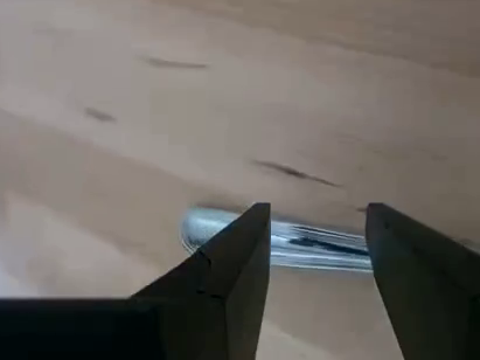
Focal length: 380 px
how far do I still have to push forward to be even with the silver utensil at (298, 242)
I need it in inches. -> around 0.8 inches
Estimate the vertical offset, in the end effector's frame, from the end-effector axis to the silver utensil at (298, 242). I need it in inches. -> down: 0.9 inches
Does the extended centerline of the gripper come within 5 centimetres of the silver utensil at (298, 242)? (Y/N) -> Y
